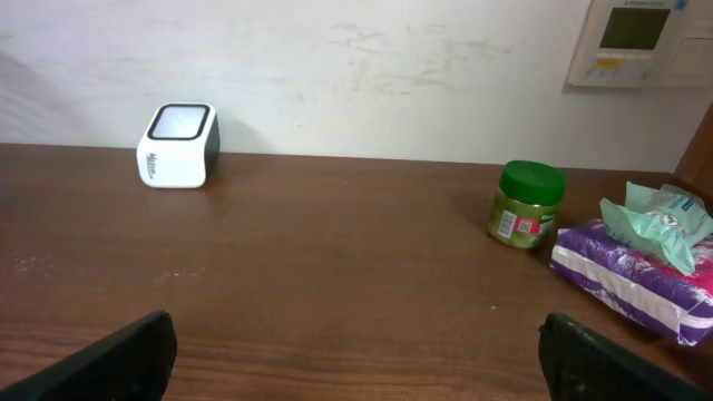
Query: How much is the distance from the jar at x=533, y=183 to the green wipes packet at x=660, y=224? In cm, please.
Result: 11.0 cm
